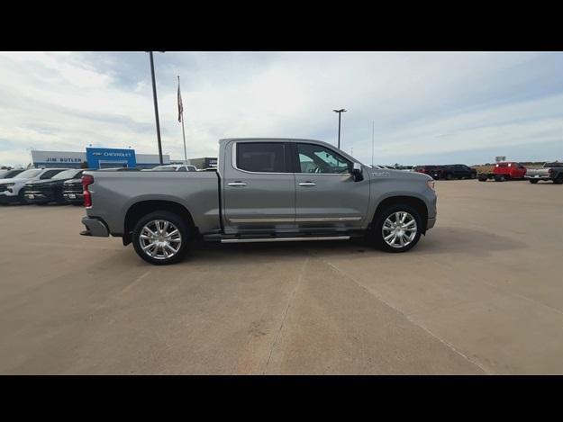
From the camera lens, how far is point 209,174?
428cm

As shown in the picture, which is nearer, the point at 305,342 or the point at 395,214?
the point at 305,342

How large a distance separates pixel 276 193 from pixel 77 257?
3.79m

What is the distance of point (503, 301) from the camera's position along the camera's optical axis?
9.74 ft

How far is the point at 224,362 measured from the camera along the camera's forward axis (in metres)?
2.09

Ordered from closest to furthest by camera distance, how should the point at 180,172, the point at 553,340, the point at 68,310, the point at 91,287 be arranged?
the point at 553,340
the point at 68,310
the point at 91,287
the point at 180,172

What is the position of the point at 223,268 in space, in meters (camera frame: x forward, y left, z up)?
(4.08, 0.88, -0.88)

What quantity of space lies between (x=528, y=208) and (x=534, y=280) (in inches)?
316

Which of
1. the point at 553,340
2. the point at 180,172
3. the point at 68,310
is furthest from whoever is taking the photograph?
the point at 180,172

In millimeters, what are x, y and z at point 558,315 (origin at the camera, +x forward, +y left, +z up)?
(2700, -2804, -1059)

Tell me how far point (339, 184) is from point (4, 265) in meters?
5.72

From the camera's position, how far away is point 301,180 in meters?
4.41

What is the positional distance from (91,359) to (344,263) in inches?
130

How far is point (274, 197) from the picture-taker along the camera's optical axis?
4353 millimetres

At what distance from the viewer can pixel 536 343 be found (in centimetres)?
225

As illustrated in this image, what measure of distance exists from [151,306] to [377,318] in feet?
8.04

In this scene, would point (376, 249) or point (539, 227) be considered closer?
point (376, 249)

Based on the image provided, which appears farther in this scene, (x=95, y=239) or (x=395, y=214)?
(x=95, y=239)

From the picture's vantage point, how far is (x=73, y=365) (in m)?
2.07

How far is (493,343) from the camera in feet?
7.42

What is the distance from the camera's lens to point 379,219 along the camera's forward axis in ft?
15.3

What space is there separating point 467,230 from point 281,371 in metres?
6.20

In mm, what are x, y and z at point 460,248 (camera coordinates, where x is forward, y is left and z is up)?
(4926, -3312, -699)
